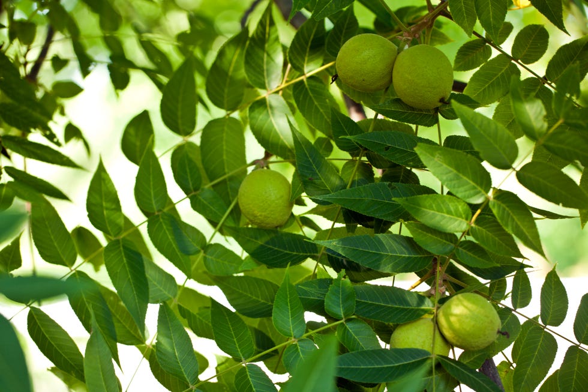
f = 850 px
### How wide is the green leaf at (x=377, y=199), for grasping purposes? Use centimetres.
2.7

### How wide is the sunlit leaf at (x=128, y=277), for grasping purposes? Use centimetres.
2.8

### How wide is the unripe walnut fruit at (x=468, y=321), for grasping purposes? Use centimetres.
4.7

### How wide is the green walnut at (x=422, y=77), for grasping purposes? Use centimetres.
5.1

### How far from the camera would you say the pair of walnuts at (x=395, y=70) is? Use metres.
0.723

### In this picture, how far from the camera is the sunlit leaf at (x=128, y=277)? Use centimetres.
72.1

